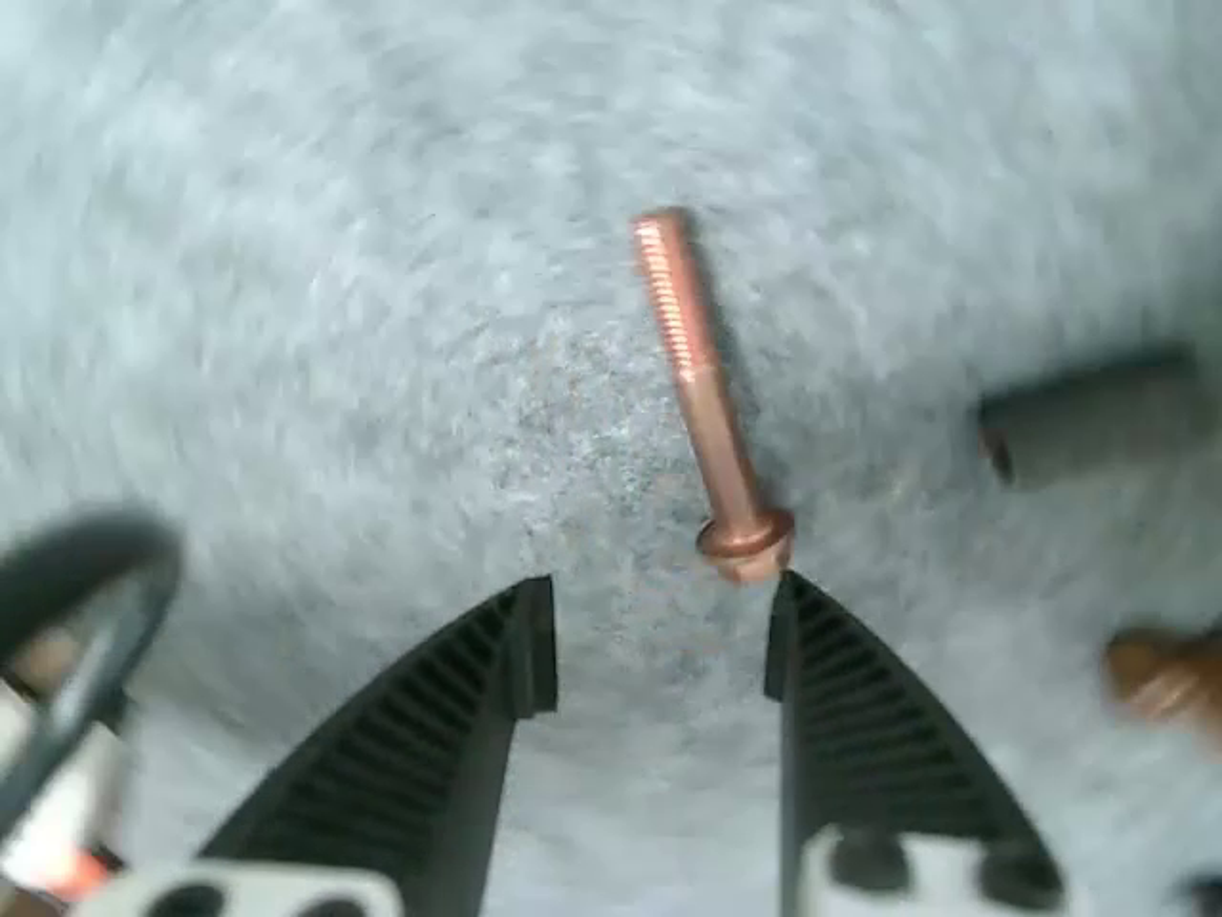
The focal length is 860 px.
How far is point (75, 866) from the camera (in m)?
0.253
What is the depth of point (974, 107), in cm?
14.6
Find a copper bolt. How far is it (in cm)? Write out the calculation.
Location: (745, 543)
Edges: (678, 210), (754, 579)
Span in pixels = sqrt((754 - 678)^2 + (579 - 210)^2) = 377 px
Real span ≈ 7.5 cm
Distance from the camera = focal length * real span / span in pixels = 860 * 7.5 / 377 = 17.1 cm
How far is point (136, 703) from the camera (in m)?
0.228
